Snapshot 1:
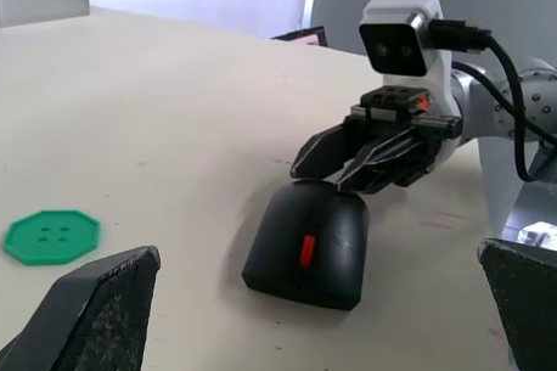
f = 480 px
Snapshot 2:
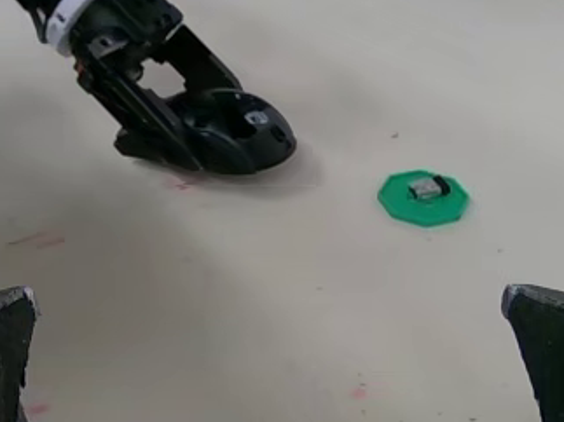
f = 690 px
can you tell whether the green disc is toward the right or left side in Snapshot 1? left
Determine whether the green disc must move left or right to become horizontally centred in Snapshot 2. left
